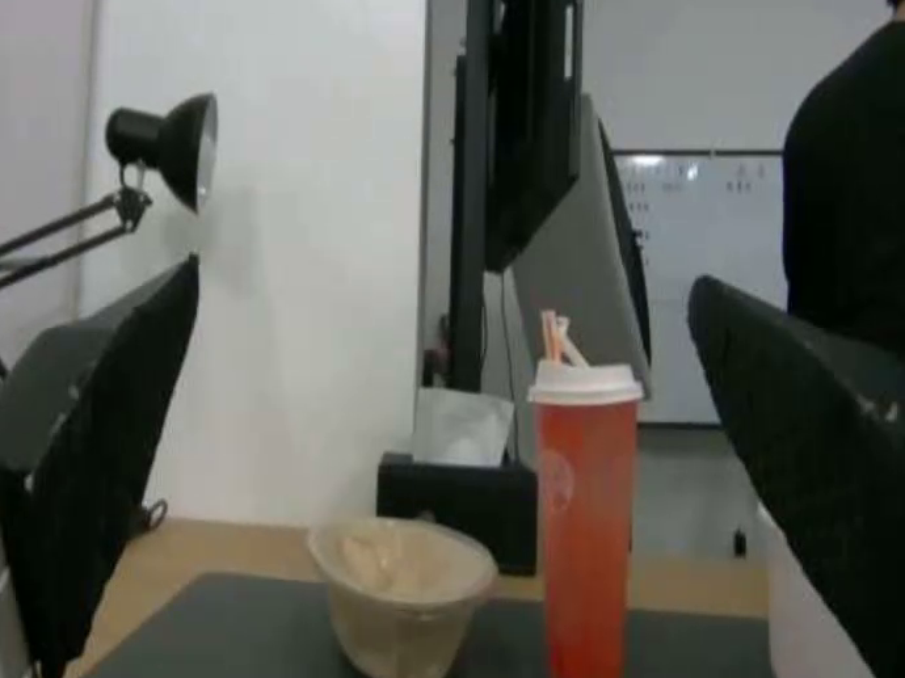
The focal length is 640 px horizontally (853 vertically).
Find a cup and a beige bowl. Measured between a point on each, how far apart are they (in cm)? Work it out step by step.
Cup: pixel (588, 405), depth: about 48.3 cm
Beige bowl: pixel (382, 613), depth: about 45.8 cm
Offset in the image plane: about 19.0 cm
Depth offset = 48.3 - 45.8 = 2.5 cm
Straight-line distance = sqrt(offset in the image plane^2 + depth offset^2) = sqrt(19.0^2 + 2.5^2) = 19.2 cm
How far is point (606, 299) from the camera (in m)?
1.962
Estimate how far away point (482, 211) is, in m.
1.094
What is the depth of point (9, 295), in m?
0.979
